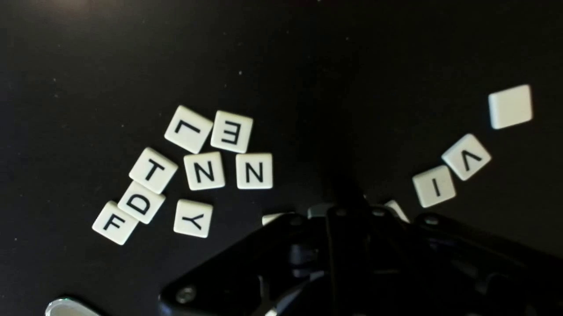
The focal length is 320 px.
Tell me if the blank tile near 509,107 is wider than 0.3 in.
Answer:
yes
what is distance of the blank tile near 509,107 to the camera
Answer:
162 mm
